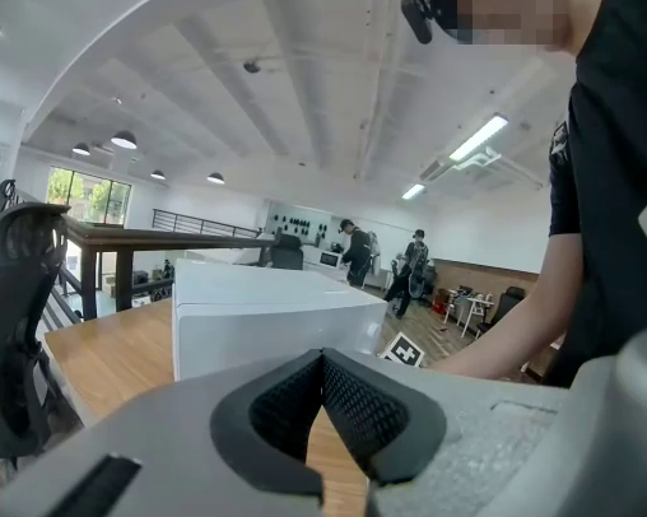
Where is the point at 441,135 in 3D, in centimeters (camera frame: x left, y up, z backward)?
(-212.1, 219.4, -278.4)

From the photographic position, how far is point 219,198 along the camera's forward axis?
18.678ft

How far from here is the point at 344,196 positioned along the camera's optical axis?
548.0cm

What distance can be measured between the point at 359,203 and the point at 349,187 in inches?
21.81

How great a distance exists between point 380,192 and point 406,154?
159.7cm

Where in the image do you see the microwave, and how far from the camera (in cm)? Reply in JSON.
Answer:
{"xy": [268, 318], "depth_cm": 26.8}

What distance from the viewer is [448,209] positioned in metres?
4.799

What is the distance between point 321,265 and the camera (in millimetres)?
2902

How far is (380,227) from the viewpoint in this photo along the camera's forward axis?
17.595 feet

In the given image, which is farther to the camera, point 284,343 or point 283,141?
point 283,141

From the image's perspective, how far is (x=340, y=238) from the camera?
560.2 centimetres

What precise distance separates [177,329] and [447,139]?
4217mm

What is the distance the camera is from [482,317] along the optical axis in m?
2.961

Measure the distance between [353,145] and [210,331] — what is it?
497.5 centimetres

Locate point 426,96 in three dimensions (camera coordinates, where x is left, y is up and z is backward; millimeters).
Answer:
(-1487, 2334, -2078)

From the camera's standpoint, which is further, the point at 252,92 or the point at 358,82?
the point at 252,92

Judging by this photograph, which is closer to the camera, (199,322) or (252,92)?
(199,322)

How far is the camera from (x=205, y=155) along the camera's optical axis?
557.8 centimetres
